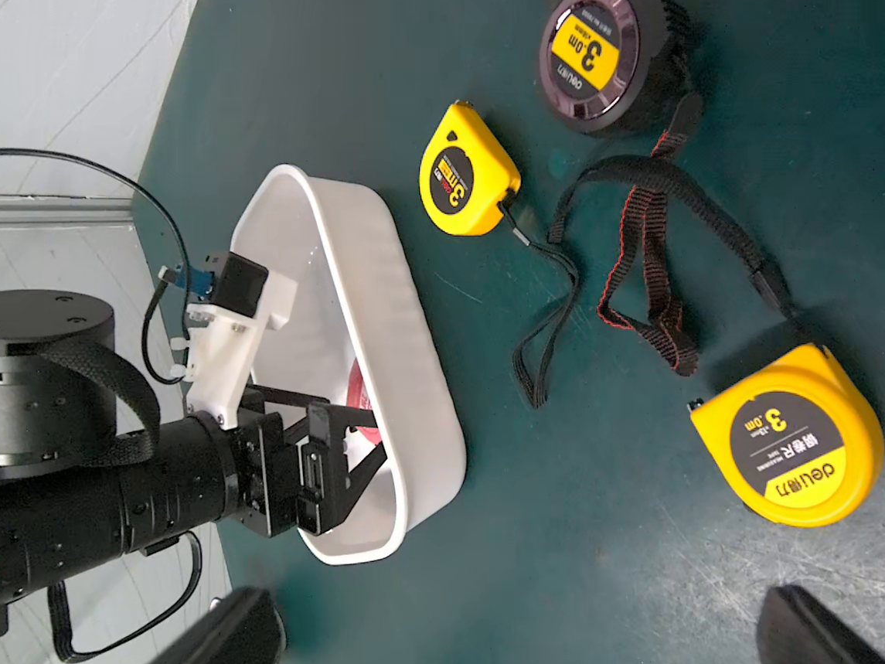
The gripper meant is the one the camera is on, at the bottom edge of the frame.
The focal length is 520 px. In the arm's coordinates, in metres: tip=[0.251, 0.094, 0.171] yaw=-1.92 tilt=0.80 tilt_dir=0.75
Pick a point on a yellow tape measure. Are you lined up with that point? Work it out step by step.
Yellow tape measure: pixel (791, 430)
Going straight down, the gripper lands at: (756, 435)
Error right in the image ≈ 0.011 m
Error up in the image ≈ 0.004 m
Image right, in the arm's axes = (cos(yaw), sin(yaw)) = (cos(-1.92), sin(-1.92)) = (-0.342, -0.940)
Image up, in the arm's axes = (-sin(yaw), cos(yaw)) = (0.940, -0.342)
Move = error right × image right + error up × image up = 0.011 × (-0.342, -0.940) + 0.004 × (0.940, -0.342) = (0.000, -0.012) m
Target = tip + move = (0.251, 0.094) + (0.000, -0.012) = (0.251, 0.082) m
Distance to move = √(0.000² + (-0.012)²) = 0.012 m
Lined up (within 0.02 m)? 0.012 < 0.02, so yes
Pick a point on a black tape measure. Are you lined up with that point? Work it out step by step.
Black tape measure: pixel (621, 34)
Going straight down, the gripper lands at: (756, 435)
Error right in the image ≈ -0.054 m
Error up in the image ≈ 0.141 m
Image right, in the arm's axes = (cos(yaw), sin(yaw)) = (cos(-1.92), sin(-1.92)) = (-0.342, -0.940)
Image up, in the arm's axes = (-sin(yaw), cos(yaw)) = (0.940, -0.342)
Move = error right × image right + error up × image up = -0.054 × (-0.342, -0.940) + 0.141 × (0.940, -0.342) = (0.151, 0.003) m
Target = tip + move = (0.251, 0.094) + (0.151, 0.003) = (0.402, 0.097) m
Distance to move = √(0.151² + 0.003²) = 0.151 m
Lined up (within 0.02 m)? 0.151 ≥ 0.02, so no
